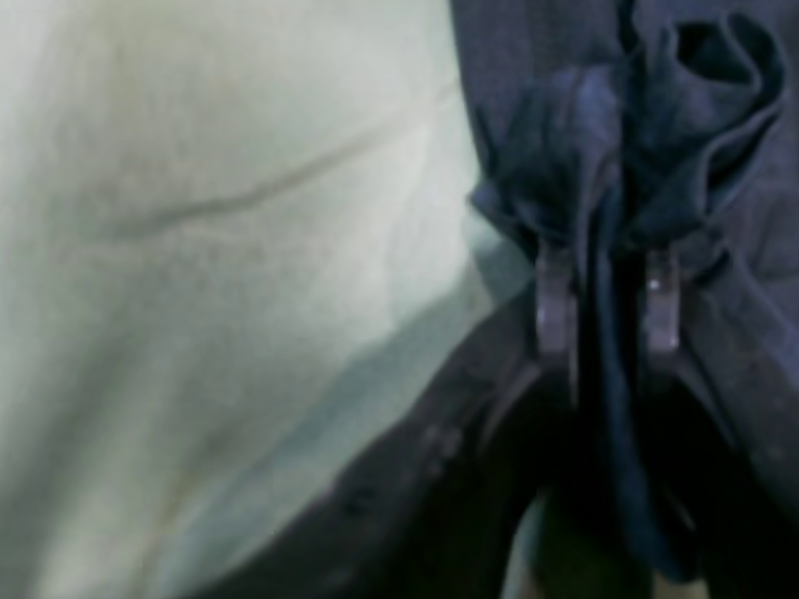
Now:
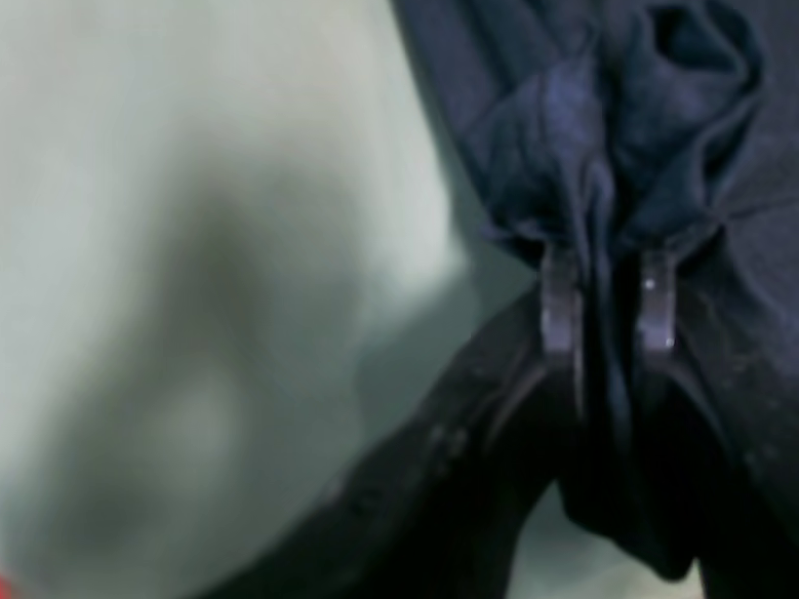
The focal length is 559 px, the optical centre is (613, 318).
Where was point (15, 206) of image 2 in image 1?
out of view
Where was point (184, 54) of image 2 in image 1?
out of view
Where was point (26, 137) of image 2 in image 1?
out of view
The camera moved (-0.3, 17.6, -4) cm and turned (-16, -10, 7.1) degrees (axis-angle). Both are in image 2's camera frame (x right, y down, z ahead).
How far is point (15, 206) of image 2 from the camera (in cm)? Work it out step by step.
Same point in image 1: out of view, so can't triangulate
Depth by eye ~ 12.7 cm
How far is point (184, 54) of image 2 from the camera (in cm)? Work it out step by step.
Same point in image 1: out of view, so can't triangulate
Depth by eye ~ 13.2 cm
